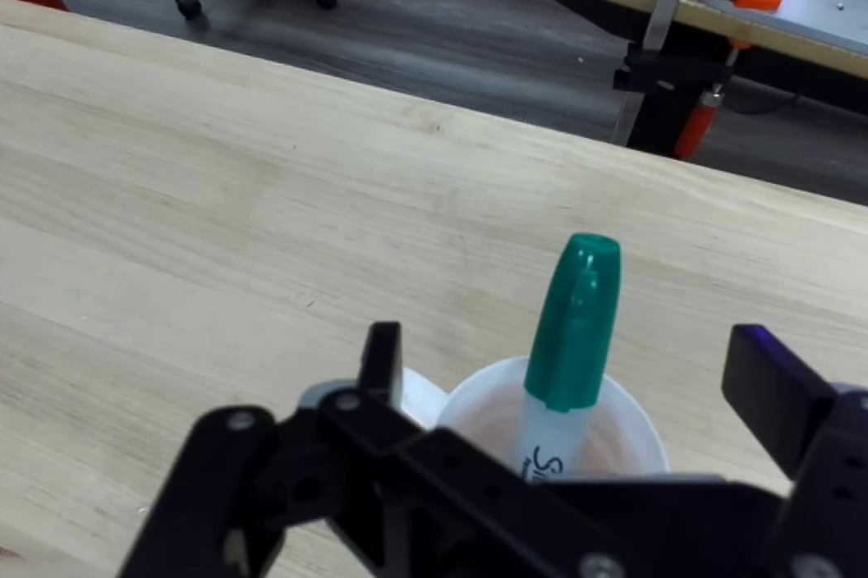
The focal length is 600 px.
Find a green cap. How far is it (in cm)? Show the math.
Pixel: (575, 326)
Endpoints: (555, 410), (598, 235)
Size in the image = √((598 − 555)² + (410 − 235)²) = 180 px
Real size ≈ 5.1 cm
Depth = focal length × real size ÷ size in the image = 600 × 5.1 ÷ 180 = 17.0 cm
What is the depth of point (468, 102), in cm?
147.5
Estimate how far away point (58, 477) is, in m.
0.263
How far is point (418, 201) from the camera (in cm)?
32.4
